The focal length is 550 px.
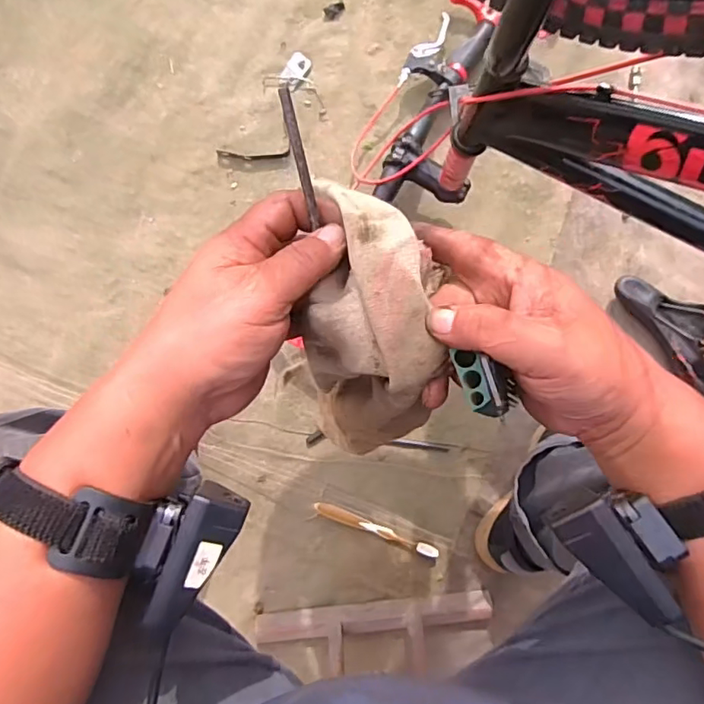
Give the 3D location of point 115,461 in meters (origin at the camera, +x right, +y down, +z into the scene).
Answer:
(-0.109, 0.051, 0.251)

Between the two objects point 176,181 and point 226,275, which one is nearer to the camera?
point 226,275

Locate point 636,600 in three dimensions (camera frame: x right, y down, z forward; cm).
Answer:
(14.1, 12.3, 27.0)

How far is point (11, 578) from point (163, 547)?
65mm

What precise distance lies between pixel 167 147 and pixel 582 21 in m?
0.567

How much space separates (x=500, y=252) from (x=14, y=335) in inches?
27.92

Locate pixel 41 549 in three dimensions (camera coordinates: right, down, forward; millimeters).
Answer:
(-135, 86, 237)

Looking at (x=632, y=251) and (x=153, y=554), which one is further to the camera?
(x=632, y=251)

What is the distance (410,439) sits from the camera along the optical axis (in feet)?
2.539

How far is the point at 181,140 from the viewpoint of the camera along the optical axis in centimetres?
75.9

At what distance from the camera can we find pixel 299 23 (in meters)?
0.784

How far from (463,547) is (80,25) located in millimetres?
907

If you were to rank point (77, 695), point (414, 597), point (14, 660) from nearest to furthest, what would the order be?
point (14, 660)
point (77, 695)
point (414, 597)

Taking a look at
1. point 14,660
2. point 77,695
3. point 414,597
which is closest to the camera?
point 14,660

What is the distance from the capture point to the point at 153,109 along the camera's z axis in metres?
0.760

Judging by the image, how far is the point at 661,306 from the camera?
760mm

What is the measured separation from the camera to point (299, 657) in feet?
2.465

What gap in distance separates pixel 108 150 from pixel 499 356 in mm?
700

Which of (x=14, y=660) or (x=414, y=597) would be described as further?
(x=414, y=597)

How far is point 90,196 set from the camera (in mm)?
757

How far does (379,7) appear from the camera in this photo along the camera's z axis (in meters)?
0.786

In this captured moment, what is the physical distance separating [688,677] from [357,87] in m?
0.766

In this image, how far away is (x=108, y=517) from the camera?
0.245 m
